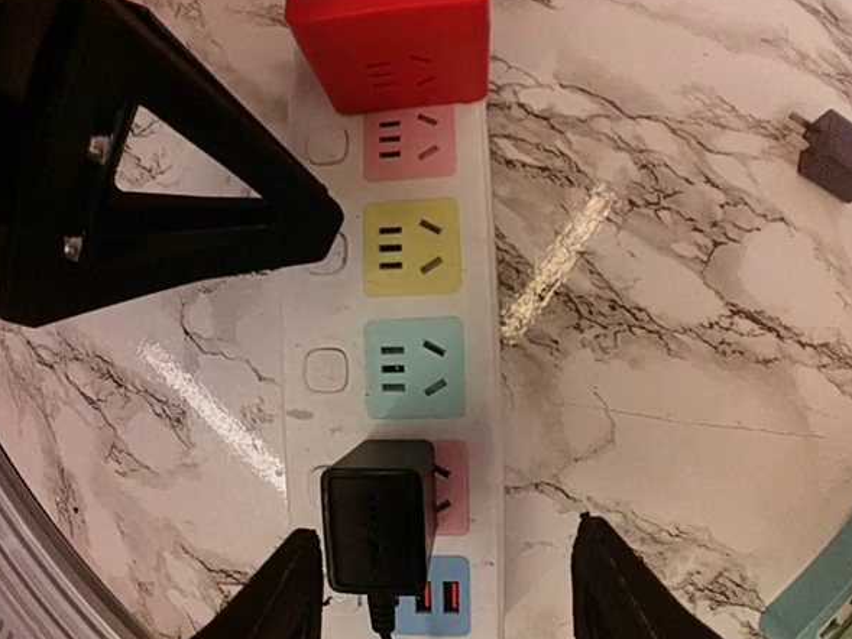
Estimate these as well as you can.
[request] If this photo were flipped upside down, would the red cube socket appear above the white power strip?
[reply] No
[request] A point further along the ray from the red cube socket past the black plug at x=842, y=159 lies on which side of the black plug, left or right?
[reply] Right
[request] If you flipped this picture across its horizontal axis, on which side of the black plug would the white power strip be: right or left?
[reply] Left
[request] With a gradient filter shading the lower part of the frame, which of the red cube socket or the black plug receives heavier shading?
[reply] The black plug
